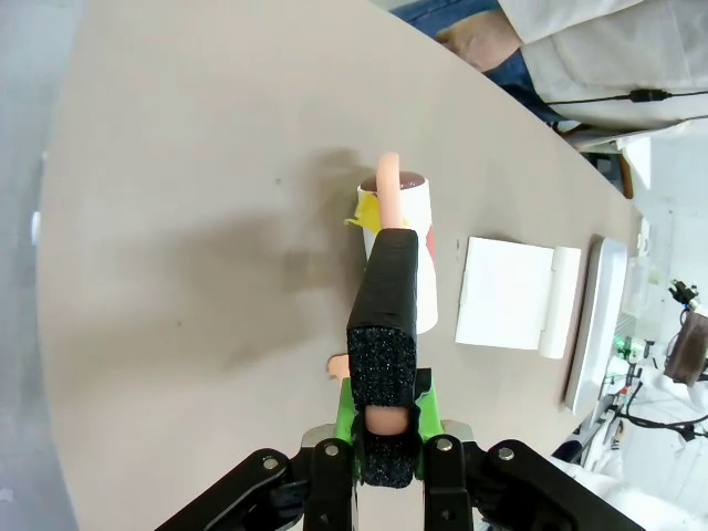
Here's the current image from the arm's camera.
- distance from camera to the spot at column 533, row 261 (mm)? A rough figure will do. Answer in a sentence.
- The camera is 356 mm from the spot at column 533, row 261.
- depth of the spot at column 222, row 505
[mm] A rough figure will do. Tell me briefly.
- Roughly 76 mm from the viewpoint.
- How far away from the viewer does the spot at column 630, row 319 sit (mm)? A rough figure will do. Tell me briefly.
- 2109 mm.
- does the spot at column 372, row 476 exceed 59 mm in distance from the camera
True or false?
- True
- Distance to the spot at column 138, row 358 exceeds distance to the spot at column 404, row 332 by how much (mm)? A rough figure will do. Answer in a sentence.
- The gap is 81 mm.
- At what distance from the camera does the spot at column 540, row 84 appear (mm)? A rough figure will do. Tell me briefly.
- 505 mm, roughly.
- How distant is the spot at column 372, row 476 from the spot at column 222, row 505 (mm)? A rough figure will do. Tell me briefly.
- Best guess: 54 mm.
